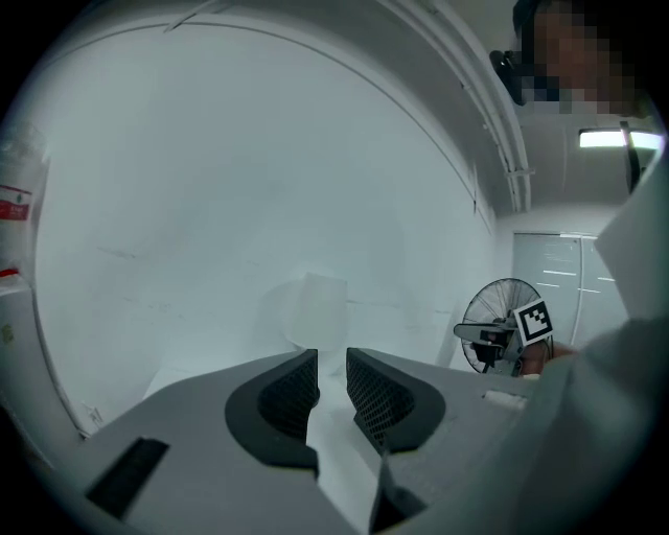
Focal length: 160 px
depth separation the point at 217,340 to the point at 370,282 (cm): 26.5
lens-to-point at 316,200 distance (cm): 48.2
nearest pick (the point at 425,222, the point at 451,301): point at 425,222
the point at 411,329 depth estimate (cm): 79.2
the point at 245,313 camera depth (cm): 39.5
